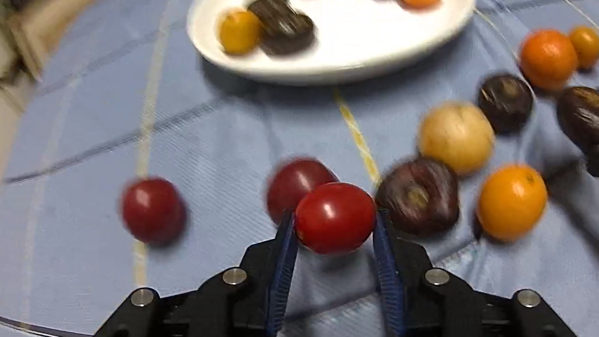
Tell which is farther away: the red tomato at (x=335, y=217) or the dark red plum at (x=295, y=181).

dark red plum

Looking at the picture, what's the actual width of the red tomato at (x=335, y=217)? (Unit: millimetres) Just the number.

29

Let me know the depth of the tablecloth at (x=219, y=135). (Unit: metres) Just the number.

0.205

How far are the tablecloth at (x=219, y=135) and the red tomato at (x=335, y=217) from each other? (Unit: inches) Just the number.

5.3

